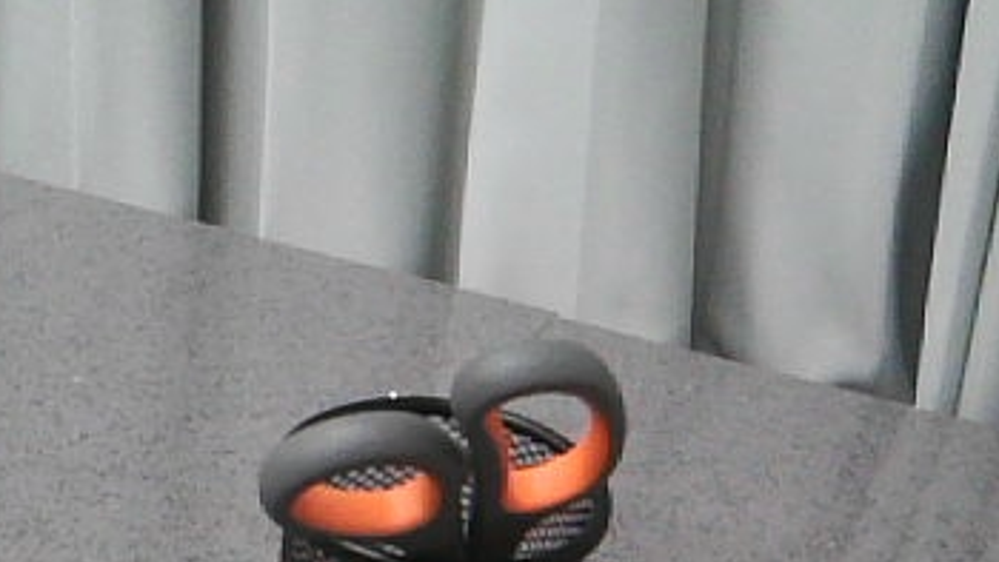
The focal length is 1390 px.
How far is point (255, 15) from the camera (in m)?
0.75
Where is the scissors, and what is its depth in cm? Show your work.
Position in the image: (460, 494)
Edge pixels: (287, 527), (622, 432)
Size in pixels = √((622 − 287)² + (527 − 432)²) = 348 px
Physical size ≈ 8.4 cm
Depth = focal length × physical size ÷ size in pixels = 1390 × 8.4 ÷ 348 = 33.6 cm
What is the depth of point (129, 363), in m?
0.61
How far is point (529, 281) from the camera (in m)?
0.74
